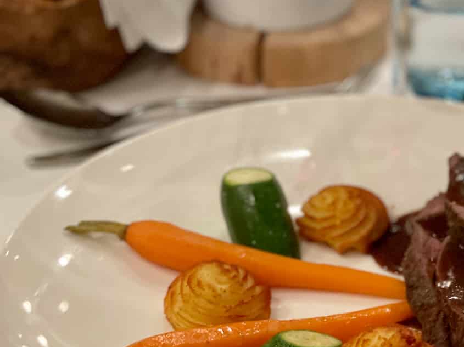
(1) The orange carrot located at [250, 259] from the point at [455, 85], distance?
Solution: Roughly 0.187m
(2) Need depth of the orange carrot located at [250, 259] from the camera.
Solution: Roughly 0.530m
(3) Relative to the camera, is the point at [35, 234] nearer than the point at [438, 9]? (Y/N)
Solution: Y
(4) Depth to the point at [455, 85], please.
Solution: Roughly 0.666m
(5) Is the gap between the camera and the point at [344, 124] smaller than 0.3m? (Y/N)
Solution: N
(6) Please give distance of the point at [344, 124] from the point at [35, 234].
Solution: Roughly 0.155m
